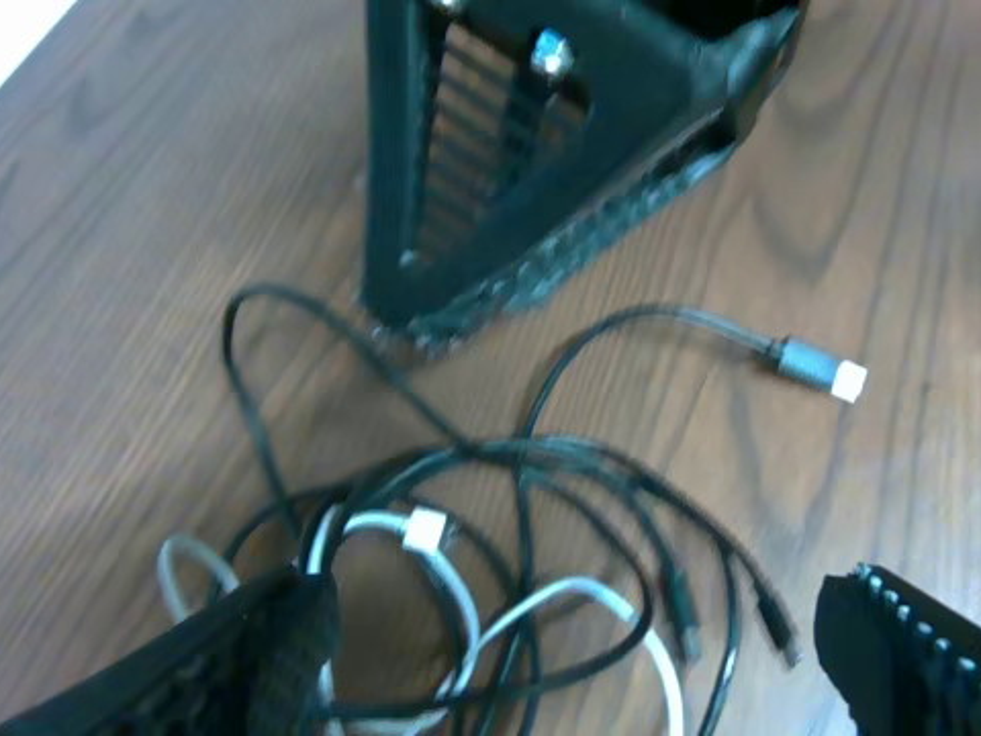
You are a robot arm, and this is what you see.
(1) How far do I need to slide sideways to line up with the small plug seen at (802, 360)?
Solution: right by 0.10 m
(2) Report the distance the small plug seen at (802, 360) lies ahead of the fingertips along the gripper's heading.
Solution: around 0.20 m
